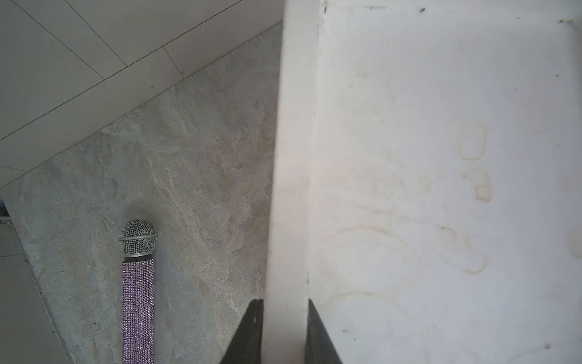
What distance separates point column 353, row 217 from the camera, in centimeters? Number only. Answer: 10.9
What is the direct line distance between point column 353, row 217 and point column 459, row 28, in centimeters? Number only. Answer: 12.1
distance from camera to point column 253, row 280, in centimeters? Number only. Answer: 32.8
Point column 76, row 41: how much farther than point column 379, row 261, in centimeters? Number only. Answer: 14.1
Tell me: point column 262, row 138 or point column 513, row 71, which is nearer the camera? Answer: point column 513, row 71
